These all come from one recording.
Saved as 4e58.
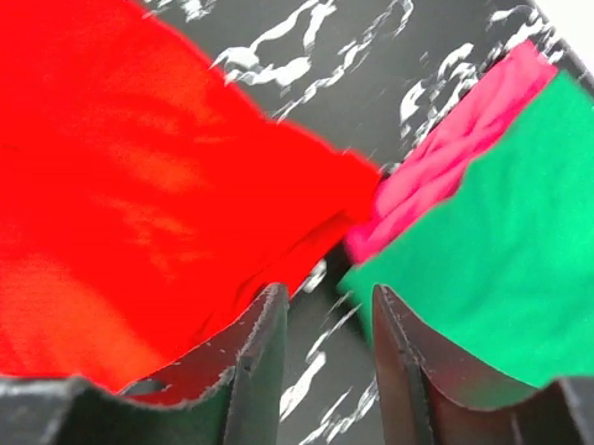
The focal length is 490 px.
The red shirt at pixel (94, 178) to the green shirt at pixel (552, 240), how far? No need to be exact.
300 mm.
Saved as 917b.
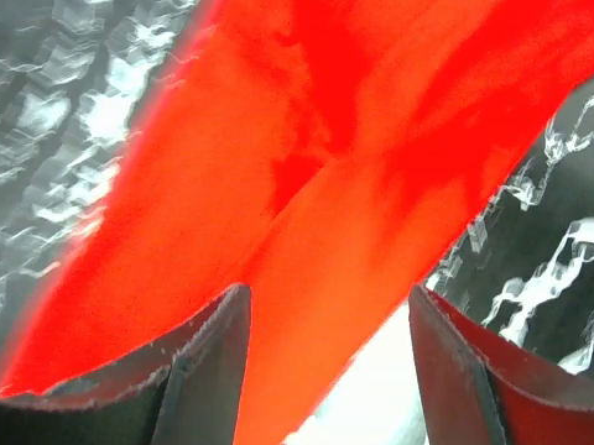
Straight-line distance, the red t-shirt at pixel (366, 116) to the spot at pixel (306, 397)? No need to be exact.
189 mm.
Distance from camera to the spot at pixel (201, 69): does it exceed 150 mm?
Yes.
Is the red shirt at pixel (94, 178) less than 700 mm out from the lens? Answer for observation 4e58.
Yes.
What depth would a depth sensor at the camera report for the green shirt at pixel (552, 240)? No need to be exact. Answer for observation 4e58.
323 mm.
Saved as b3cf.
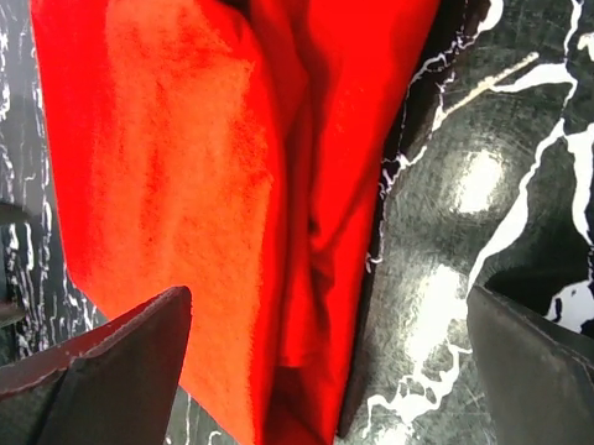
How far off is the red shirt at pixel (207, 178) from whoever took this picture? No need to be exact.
186 mm.
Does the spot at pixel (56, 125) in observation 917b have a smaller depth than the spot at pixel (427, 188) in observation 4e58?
No.
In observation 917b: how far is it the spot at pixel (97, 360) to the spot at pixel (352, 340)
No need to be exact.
200 mm.
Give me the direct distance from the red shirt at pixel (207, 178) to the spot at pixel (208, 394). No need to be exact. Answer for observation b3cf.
98 mm.
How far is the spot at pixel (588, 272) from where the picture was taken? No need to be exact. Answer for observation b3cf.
123 mm.
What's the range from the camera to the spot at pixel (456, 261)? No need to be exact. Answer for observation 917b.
294 mm.
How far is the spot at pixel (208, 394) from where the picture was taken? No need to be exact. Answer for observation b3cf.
217 mm.
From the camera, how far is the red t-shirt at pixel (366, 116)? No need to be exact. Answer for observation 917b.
302 mm.
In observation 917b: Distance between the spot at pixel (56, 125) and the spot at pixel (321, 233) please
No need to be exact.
238 mm.
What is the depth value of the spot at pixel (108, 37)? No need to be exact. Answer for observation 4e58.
298 mm.
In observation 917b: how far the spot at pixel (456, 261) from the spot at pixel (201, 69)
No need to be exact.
219 mm.
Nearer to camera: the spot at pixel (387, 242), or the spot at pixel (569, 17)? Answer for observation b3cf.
The spot at pixel (569, 17).
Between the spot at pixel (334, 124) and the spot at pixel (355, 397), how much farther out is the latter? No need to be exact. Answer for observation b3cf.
34 mm.
